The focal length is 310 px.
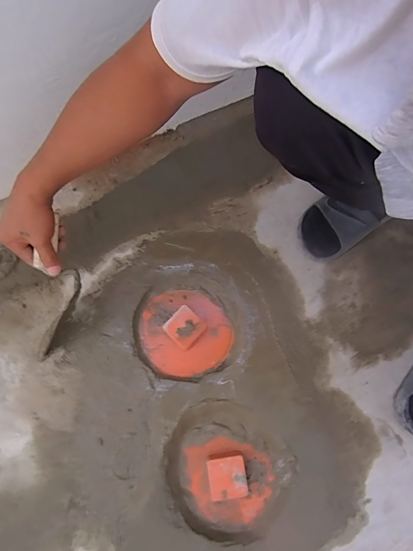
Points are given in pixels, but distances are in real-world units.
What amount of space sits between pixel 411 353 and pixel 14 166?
77.6cm

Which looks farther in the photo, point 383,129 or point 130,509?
point 130,509

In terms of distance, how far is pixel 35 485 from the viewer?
0.481m

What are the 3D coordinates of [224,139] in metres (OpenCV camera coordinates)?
(0.039, -0.295, 0.678)

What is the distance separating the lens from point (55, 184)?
0.429m

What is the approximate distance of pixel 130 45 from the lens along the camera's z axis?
1.116ft

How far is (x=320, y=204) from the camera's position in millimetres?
584

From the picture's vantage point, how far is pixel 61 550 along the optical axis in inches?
18.10

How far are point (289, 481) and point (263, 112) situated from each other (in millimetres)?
521

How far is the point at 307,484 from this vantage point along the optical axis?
1.602ft

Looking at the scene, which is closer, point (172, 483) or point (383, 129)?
point (383, 129)

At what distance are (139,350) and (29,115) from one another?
41.5cm

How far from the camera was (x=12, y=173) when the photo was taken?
56.4cm

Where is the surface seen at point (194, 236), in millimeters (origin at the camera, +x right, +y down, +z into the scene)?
(-23, -74, 601)

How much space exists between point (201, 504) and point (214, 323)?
0.285 metres

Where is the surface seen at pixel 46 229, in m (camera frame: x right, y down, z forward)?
(-0.229, -0.067, 0.451)

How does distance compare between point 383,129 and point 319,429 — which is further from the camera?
point 319,429

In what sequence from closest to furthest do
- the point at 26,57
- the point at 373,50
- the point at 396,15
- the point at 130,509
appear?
the point at 396,15 < the point at 373,50 < the point at 26,57 < the point at 130,509

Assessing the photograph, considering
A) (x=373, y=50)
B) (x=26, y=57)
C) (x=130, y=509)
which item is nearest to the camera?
(x=373, y=50)

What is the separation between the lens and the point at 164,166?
0.654m

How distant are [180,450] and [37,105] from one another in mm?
589

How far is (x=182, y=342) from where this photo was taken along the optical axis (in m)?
0.537

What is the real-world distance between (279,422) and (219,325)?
0.185 metres
